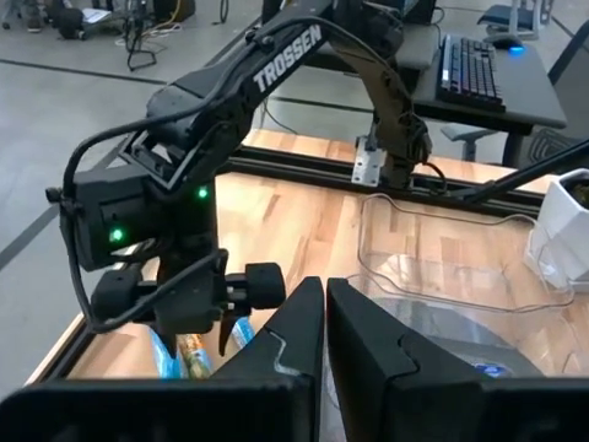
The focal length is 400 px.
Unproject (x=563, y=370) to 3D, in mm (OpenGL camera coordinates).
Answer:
(341, -189, -502)

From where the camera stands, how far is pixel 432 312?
560 millimetres

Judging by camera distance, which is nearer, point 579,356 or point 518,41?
point 579,356

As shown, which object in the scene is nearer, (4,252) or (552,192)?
(552,192)

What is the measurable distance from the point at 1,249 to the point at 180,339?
169.7 cm

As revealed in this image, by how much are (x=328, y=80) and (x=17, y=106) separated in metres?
2.302

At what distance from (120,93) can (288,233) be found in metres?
2.730

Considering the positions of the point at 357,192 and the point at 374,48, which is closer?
the point at 374,48

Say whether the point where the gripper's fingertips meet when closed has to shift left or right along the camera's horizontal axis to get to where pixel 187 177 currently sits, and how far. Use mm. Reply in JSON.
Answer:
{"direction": "left", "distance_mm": 93}

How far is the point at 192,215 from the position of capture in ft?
1.113

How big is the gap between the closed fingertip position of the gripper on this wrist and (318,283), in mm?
10

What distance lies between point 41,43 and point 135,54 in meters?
0.943

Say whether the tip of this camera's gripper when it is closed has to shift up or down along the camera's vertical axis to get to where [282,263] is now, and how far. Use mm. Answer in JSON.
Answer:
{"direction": "down", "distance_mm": 46}

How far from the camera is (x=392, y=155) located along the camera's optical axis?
71.9cm

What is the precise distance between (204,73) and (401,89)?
332mm

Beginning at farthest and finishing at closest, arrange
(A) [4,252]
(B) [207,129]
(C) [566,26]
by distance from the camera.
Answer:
(C) [566,26]
(A) [4,252]
(B) [207,129]

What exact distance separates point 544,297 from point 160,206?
565 mm

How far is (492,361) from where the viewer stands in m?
0.501

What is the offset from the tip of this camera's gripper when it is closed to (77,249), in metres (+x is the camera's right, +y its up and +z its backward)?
(-0.175, -0.002, -0.192)

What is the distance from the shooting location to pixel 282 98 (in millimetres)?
3007

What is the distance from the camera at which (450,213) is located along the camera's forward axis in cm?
73.2

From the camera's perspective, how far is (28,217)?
1883 millimetres

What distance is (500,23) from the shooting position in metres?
3.451

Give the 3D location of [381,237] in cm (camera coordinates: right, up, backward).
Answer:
(14.6, -2.8, -67.5)

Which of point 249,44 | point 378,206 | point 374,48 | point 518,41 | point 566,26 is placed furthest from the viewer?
point 566,26

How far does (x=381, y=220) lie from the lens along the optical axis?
2.323 ft

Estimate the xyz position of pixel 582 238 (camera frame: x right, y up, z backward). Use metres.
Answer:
(0.396, -0.025, -0.549)
